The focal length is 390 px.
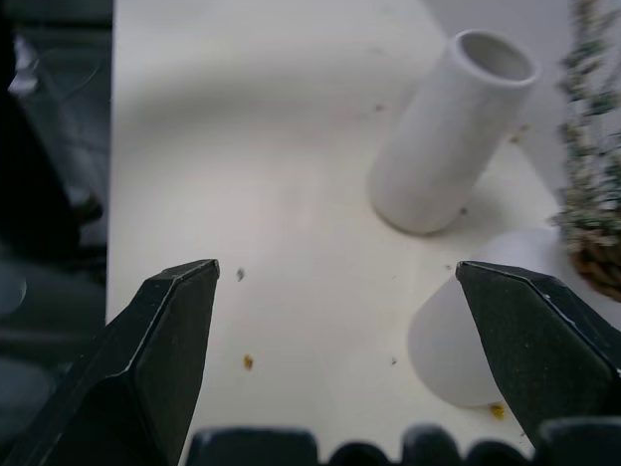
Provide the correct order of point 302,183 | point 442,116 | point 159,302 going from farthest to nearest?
point 302,183 → point 442,116 → point 159,302

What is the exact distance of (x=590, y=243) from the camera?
0.466 feet

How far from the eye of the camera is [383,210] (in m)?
0.323

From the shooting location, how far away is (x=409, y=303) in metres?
0.297

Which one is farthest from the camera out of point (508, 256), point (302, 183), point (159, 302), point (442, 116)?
point (302, 183)

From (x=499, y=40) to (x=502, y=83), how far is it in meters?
0.046

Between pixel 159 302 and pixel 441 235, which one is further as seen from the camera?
pixel 441 235

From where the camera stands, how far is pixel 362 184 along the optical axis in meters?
0.351

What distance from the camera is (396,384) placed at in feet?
0.860

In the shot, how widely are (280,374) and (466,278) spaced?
0.178m

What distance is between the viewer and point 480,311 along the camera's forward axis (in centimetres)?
9.4

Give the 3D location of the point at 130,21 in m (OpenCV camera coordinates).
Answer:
(-0.190, -0.224, 0.412)

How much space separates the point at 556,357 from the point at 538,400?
11 mm

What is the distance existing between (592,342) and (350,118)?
0.356 meters

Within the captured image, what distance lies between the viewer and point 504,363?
84 mm

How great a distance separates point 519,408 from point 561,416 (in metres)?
0.012

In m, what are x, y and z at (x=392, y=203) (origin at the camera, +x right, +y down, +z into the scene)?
(0.065, -0.023, 0.314)

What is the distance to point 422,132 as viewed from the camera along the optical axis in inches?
10.49

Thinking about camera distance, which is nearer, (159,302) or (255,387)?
(159,302)

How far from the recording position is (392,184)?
1.003 ft

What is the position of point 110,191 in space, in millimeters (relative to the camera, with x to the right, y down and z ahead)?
(-151, -31, 296)

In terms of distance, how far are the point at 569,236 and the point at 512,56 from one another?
0.151 m

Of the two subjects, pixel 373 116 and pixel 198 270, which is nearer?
pixel 198 270
